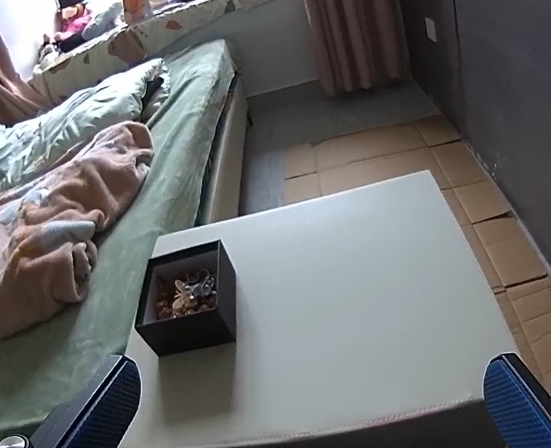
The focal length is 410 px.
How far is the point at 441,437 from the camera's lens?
0.34 meters

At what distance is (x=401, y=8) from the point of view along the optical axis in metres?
1.67

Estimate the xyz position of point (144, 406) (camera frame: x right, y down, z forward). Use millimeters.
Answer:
(-148, 198, 407)

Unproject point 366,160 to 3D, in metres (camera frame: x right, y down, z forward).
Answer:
(0.326, -0.230, 1.445)

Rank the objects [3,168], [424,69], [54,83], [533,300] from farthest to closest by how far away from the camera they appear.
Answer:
[54,83]
[424,69]
[3,168]
[533,300]

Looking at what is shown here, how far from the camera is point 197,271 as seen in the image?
1.705 ft

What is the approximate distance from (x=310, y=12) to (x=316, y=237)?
4.582ft

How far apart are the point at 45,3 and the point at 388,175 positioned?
2477mm

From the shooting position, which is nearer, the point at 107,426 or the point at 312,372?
the point at 107,426

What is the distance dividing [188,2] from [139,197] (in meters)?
1.50

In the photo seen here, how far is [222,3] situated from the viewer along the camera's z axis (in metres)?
1.71

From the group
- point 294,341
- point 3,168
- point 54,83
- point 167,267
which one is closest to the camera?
point 294,341

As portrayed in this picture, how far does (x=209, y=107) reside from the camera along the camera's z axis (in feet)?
3.95

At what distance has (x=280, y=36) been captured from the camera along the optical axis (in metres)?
1.81

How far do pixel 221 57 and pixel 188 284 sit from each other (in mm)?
1254

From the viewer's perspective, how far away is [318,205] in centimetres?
59.2

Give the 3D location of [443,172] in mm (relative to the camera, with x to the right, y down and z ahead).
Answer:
(546, -172, 1260)

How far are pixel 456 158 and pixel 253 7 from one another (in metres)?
1.15

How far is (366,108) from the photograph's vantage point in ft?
5.78

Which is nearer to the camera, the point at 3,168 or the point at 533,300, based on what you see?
the point at 533,300

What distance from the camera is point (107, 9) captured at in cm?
217.7

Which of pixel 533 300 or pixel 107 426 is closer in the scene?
pixel 107 426

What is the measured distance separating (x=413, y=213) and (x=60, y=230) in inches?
21.75
